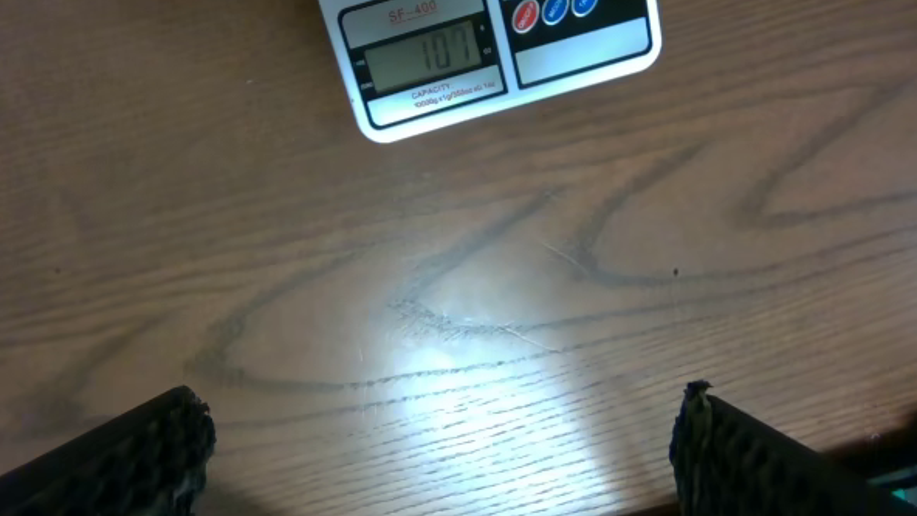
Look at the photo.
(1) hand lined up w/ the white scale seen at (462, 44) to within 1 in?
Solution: Nope.
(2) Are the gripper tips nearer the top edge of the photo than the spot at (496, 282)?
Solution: Nope.
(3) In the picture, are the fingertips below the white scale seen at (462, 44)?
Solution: Yep.
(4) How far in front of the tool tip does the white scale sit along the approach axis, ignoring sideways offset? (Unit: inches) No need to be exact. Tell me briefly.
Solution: 7 in forward.
